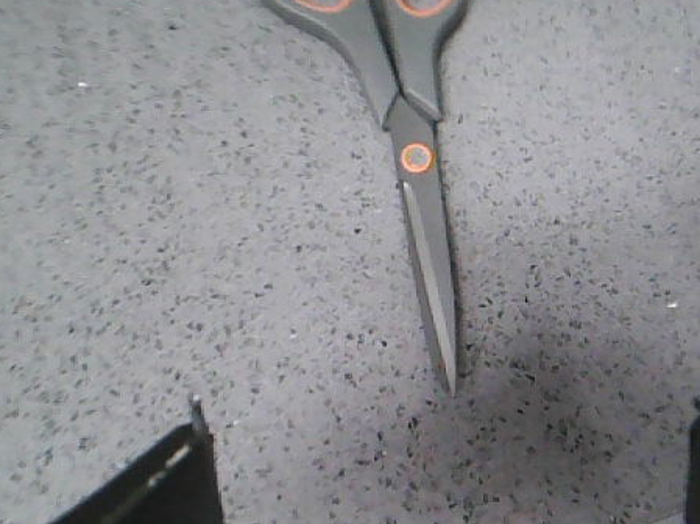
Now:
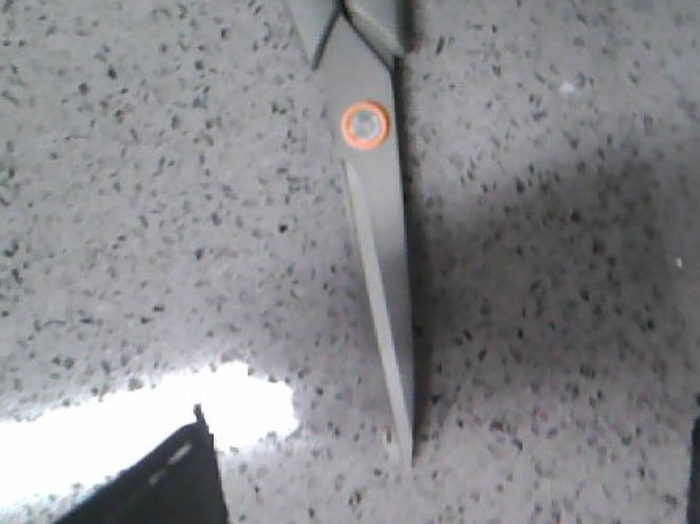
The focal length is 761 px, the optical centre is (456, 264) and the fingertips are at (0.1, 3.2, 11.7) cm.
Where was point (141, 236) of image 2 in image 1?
[258, 237]
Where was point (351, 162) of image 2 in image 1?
[408, 182]
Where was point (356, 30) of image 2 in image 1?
[410, 104]
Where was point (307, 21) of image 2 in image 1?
[379, 98]
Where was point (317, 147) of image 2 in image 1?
[380, 179]
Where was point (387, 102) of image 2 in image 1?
[431, 145]
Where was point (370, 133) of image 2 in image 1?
[421, 162]
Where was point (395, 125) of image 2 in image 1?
[436, 160]
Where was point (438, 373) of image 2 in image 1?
[470, 328]
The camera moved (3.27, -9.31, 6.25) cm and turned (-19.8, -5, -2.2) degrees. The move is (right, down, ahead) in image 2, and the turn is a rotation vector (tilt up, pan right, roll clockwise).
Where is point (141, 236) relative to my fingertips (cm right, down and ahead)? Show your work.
In image 1: (258, 237)
Lens distortion: small
Without the rotation = (258, 237) rotated by (19.8, 5, 2.2) degrees = (322, -45)
Parallax in y = -45 - 236 = -281 px
Pixels from centre = -45 - 264 = -309 px
Depth = (focal length × move down - pixels from centre × move ahead) / parallax = (761 × (-9.31) - (-309) × 6.25) / (-281) = (-7084.91 - (-1931.25)) / (-281) = -5153.66 / (-281) = 18.3 cm
Right of the camera = (x - centre x) × depth / focal length = (141 - 456) × 18.3 / 761 = -7.6 cm
Down from the camera = (y - centre y) × depth / focal length = (236 - 264) × 18.3 / 761 = -0.7 cm
From the fingertips = (right, down, depth) - fingertips = (-7.6, -0.7, 18.3) - (0.1, 3.2, 11.7) = (-7.7, -3.9, 6.6) cm
Between the fingers? no
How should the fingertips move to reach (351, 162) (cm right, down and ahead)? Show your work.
In image 1: (408, 182)
Lens distortion: small
Without the rotation = (408, 182) rotated by (19.8, 5, 2.2) degrees = (483, -107)
Parallax in y = -107 - 162 = -269 px
Pixels from centre = -107 - 264 = -371 px
Depth = (focal length × move down - pixels from centre × move ahead) / parallax = (761 × (-9.31) - (-371) × 6.25) / (-269) = (-7084.91 - (-2318.75)) / (-269) = -4766.16 / (-269) = 17.7 cm
Right of the camera = (x - centre x) × depth / focal length = (351 - 456) × 17.7 / 761 = -2.4 cm
Down from the camera = (y - centre y) × depth / focal length = (162 - 264) × 17.7 / 761 = -2.4 cm
From the fingertips = (right, down, depth) - fingertips = (-2.4, -2.4, 17.7) - (0.1, 3.2, 11.7) = (-2.5, -5.6, 6.0) cm
Between the fingers? no
